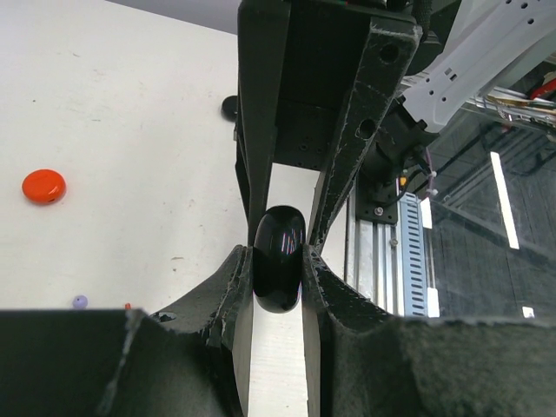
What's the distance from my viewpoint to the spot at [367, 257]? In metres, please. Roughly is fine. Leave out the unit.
0.51

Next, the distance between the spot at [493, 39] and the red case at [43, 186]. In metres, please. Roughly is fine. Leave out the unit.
0.58

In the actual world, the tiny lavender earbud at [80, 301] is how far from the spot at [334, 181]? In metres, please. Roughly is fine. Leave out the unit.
0.37

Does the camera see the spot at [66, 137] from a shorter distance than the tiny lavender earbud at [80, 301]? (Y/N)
N

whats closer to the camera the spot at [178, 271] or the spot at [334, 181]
spot at [334, 181]

